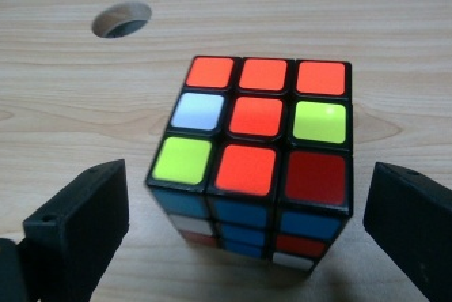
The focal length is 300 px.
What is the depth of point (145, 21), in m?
0.240
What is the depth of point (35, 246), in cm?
6.2
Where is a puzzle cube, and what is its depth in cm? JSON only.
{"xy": [254, 168], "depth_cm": 8.6}
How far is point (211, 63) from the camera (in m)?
0.096
